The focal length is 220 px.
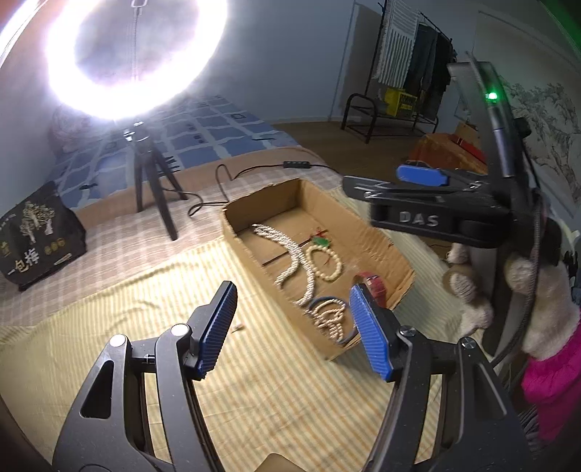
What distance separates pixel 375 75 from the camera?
1.429m

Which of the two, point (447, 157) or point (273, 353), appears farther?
point (447, 157)

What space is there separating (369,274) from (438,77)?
7.911ft

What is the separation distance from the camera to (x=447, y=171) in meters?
0.170

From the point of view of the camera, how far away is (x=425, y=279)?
13.71 inches

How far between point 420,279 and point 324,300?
0.640 ft

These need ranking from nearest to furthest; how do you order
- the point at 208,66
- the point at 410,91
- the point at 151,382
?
the point at 151,382 < the point at 208,66 < the point at 410,91

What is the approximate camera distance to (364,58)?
5.451 feet

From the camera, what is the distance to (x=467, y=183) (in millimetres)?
135

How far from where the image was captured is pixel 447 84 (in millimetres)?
1570

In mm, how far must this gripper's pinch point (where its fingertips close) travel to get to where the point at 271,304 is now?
173

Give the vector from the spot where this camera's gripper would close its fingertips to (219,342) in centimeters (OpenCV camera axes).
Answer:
(-2.9, 1.1, -5.1)

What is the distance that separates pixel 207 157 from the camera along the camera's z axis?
23.12 inches

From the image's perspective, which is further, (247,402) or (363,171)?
(363,171)

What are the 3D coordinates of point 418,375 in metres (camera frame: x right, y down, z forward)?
(0.038, 0.043, 0.048)

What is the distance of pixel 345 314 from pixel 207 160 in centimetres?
52.7

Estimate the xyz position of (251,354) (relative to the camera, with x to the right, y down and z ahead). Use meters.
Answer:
(-0.048, 0.149, 0.234)

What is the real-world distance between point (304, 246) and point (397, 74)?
6.729 ft

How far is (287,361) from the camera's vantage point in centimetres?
23.5

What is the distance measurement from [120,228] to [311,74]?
1.896 meters

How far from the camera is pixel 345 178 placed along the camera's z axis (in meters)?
0.180

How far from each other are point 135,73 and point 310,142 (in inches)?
58.21

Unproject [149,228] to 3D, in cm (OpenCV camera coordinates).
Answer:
(-26.3, -0.1, 35.4)

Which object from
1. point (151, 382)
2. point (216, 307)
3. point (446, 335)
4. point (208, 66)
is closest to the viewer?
point (216, 307)

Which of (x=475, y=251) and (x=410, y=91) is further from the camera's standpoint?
(x=410, y=91)

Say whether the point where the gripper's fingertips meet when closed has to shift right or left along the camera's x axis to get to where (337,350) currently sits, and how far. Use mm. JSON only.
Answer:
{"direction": "right", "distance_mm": 48}

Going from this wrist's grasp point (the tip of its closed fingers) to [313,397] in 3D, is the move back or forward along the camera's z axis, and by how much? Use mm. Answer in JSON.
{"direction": "forward", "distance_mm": 73}
